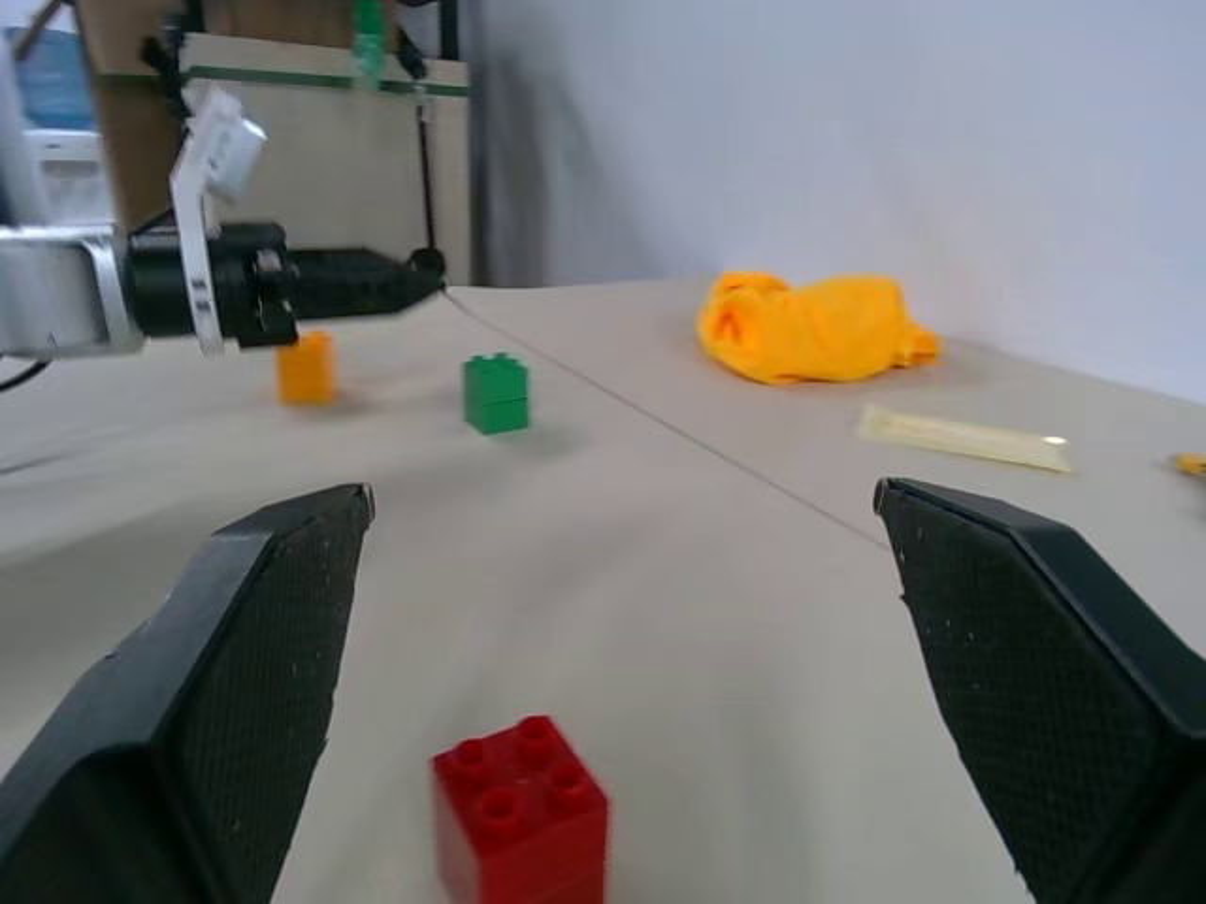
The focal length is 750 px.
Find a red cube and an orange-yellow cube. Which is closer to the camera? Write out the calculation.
Red cube: at (522, 812), depth ≈ 16.2 cm
Orange-yellow cube: at (306, 368), depth ≈ 48.3 cm
Depths: 16.2 < 48.3
Closer to the camera: red cube
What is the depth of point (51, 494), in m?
0.36
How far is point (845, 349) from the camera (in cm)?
58.4
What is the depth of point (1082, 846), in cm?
6.4
